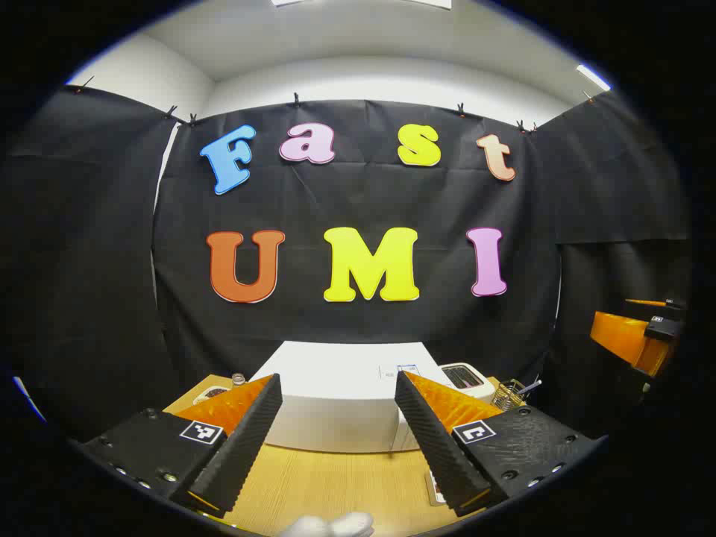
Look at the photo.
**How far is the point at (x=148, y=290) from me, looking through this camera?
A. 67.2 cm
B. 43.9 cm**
A. 67.2 cm

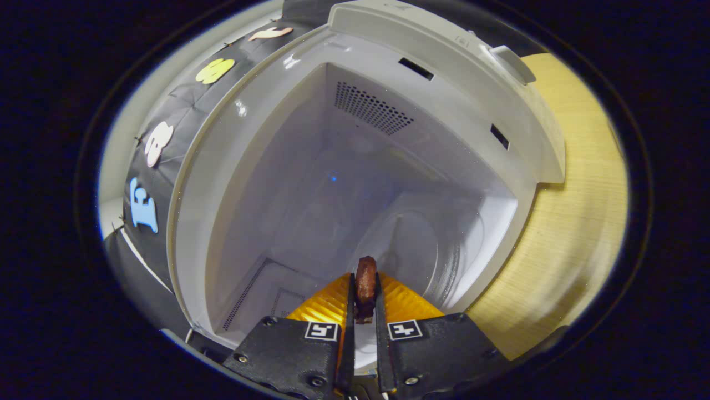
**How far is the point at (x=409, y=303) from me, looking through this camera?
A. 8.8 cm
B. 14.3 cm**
A. 8.8 cm

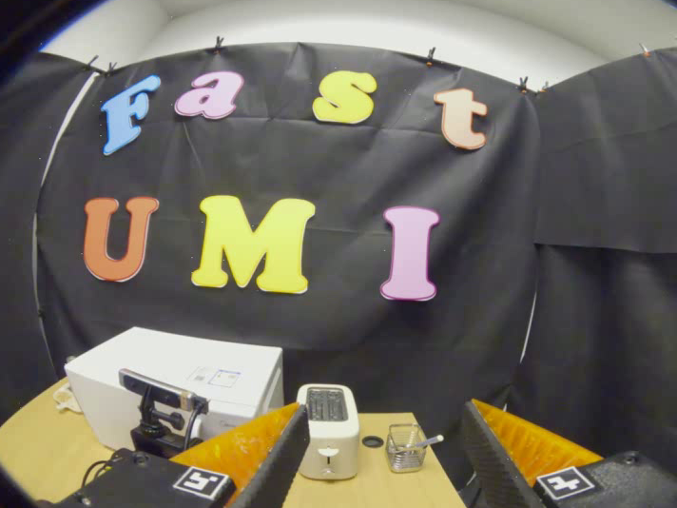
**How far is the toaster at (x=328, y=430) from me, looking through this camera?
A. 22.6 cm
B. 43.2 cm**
B. 43.2 cm

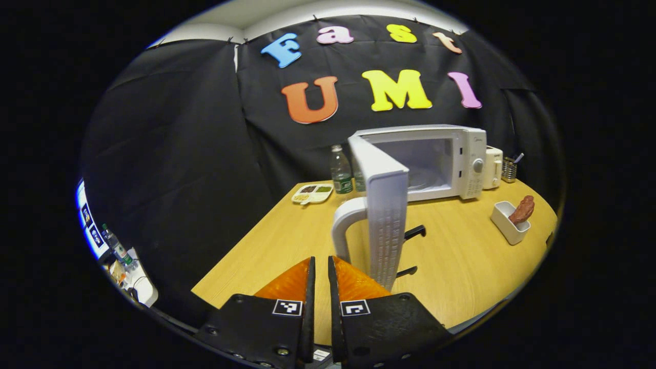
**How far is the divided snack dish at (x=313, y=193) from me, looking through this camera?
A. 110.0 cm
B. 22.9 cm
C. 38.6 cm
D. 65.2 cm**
D. 65.2 cm

